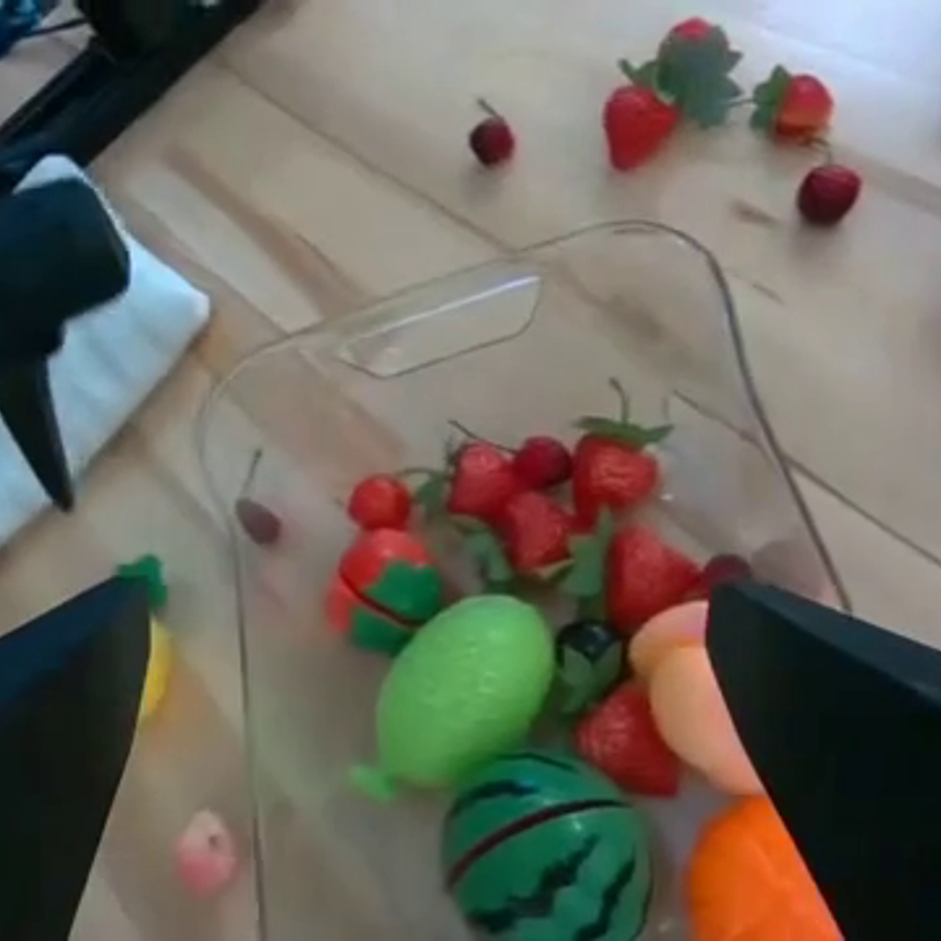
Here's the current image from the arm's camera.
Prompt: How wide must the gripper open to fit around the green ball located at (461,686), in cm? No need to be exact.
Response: Around 5 centimeters, I'd say.

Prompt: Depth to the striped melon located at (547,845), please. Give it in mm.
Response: Roughly 227 millimeters.

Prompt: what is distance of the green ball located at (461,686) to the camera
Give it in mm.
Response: It's about 272 millimeters away.

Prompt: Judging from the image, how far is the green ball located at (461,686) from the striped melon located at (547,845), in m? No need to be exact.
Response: Around 0.06 meters, point to point.

